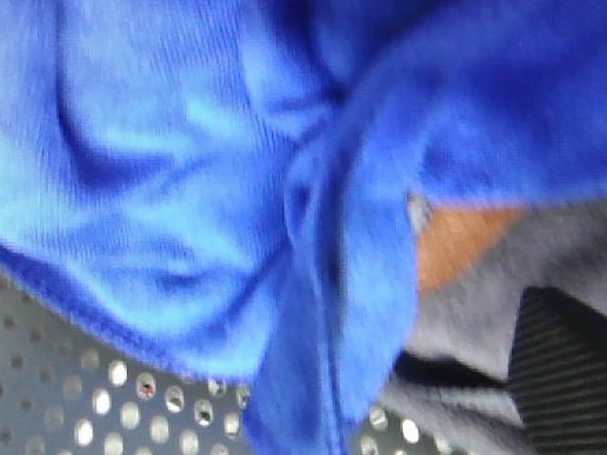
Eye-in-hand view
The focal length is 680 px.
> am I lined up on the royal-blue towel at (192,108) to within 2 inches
Yep
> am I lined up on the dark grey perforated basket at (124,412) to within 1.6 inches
Nope
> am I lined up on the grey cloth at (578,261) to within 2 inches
Nope
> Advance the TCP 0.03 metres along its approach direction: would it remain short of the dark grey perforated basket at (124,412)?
Yep
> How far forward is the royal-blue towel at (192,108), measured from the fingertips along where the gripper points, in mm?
~58 millimetres
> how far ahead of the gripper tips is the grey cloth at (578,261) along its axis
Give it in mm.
~32 millimetres
